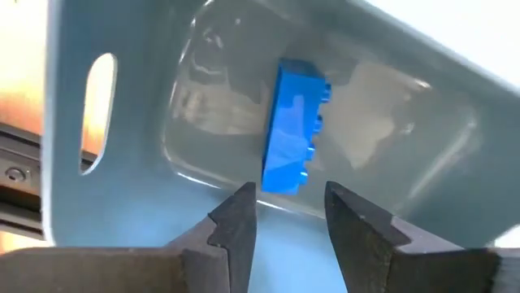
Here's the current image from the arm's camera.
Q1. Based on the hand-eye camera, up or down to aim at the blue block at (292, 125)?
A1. up

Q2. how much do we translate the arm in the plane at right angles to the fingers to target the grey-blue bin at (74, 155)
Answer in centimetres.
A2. 7.4 left, 2.3 up

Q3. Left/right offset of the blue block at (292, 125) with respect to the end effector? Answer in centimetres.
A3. 0.5 right

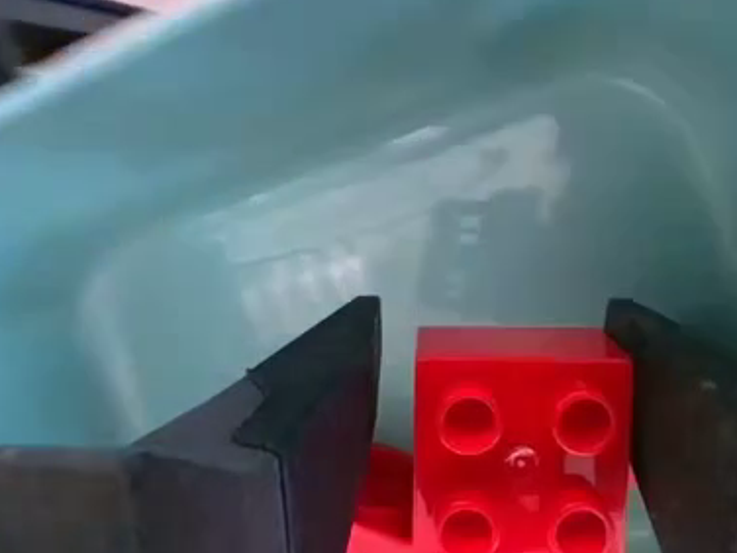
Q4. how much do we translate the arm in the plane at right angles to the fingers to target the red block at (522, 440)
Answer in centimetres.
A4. 0.3 right, 0.5 down

